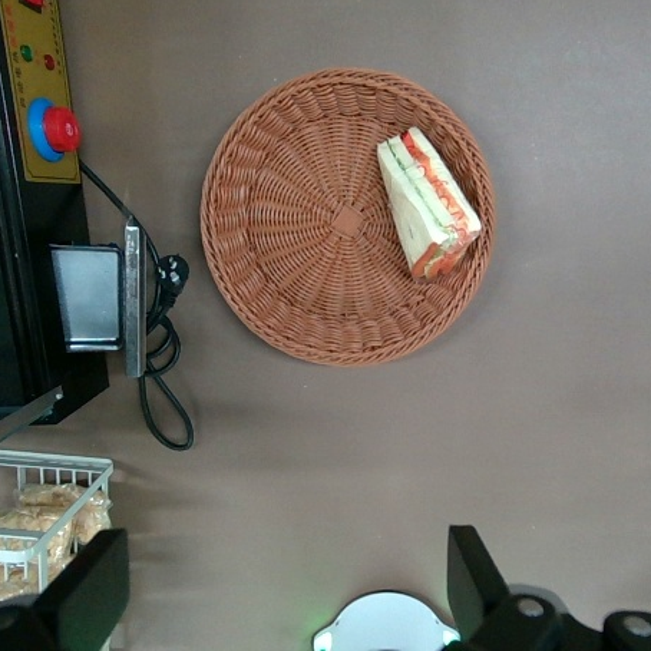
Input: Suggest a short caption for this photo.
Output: Robot's view of a food-handling workspace
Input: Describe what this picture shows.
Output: From above, a round woven tray holding a wrapped sandwich rests on a grey surface, with a black machine and its coiled cable, a white basket of packaged items, and dark gripper parts around the edges.
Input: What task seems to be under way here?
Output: A robot seems to be handling packaged food, perhaps placing it on or picking it from a tray.
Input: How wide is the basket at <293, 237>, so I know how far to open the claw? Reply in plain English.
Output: The basket at <293, 237> has a width of 29.1 centimetres.
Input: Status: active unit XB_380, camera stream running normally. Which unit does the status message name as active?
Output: XB_380
